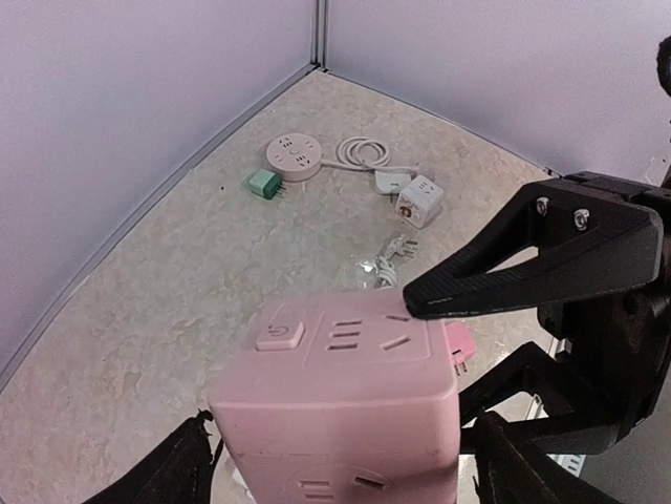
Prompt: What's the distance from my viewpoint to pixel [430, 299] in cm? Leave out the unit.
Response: 10

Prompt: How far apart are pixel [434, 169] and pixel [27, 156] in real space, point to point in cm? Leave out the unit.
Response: 69

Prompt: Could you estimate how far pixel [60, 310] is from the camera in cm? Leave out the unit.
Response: 50

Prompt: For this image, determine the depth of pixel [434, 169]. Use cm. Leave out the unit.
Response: 69

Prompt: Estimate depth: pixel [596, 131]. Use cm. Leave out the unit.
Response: 65

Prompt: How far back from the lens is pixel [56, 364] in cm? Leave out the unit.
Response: 45

